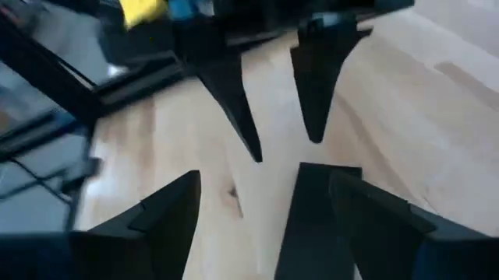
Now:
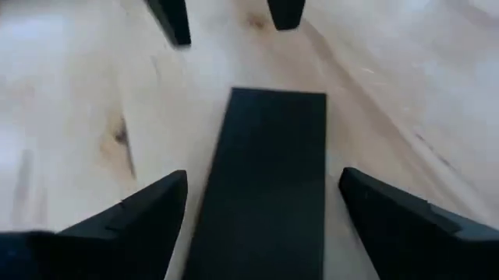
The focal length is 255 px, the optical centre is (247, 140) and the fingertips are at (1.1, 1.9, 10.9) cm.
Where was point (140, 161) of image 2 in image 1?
[248, 209]
